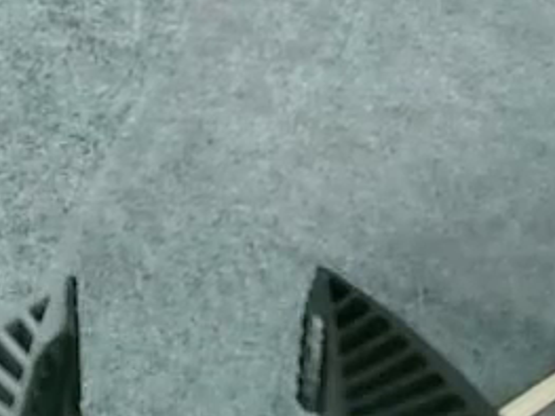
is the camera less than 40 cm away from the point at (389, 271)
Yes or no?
yes
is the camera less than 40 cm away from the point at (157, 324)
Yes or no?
yes
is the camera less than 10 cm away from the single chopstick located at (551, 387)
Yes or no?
no
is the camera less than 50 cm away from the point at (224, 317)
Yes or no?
yes
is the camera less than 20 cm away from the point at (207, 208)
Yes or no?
no
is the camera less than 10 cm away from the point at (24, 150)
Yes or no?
no
